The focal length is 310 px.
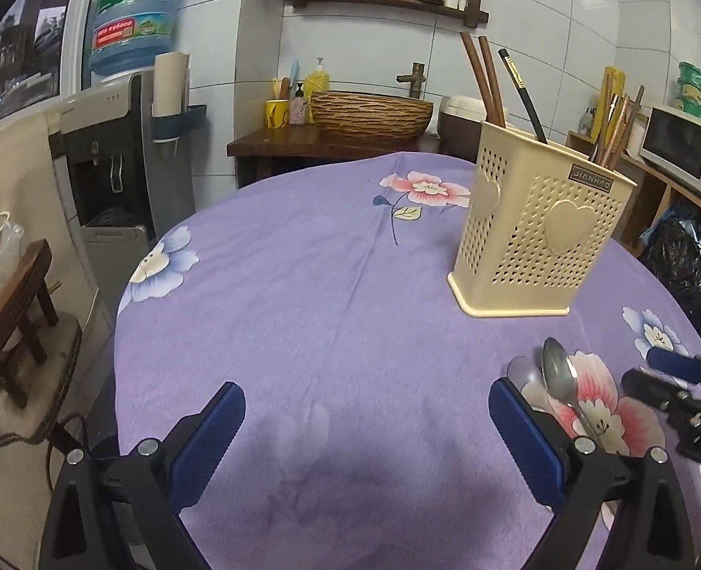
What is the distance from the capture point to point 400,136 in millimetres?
798

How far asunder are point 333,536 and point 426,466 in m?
0.066

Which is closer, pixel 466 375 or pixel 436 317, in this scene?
pixel 466 375

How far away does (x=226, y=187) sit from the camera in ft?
2.975

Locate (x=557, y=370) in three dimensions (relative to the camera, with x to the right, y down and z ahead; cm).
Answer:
(15.5, 6.3, 18.5)

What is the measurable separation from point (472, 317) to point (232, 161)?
0.874 meters

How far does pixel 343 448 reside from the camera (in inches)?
6.06

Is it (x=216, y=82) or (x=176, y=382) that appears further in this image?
(x=216, y=82)

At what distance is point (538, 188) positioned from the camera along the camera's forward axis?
0.573 feet

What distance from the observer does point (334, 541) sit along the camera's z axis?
110 mm

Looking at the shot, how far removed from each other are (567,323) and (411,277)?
17.0 centimetres

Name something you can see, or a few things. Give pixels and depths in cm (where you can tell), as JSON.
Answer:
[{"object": "wooden stool", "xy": [13, 300]}, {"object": "black bag", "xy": [685, 265]}, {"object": "water dispenser", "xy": [118, 150]}, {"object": "holder", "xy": [541, 230], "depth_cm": 19.6}, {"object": "metal spoon", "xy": [558, 385], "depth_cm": 18.1}, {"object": "microwave", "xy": [690, 145]}]

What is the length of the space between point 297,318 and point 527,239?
0.188m

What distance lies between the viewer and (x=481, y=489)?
133mm

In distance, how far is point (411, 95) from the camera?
96.7 centimetres

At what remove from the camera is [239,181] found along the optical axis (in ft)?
2.935

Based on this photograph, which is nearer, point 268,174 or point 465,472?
point 465,472

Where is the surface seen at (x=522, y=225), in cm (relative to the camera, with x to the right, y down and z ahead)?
(12.4, -4.5, 19.4)
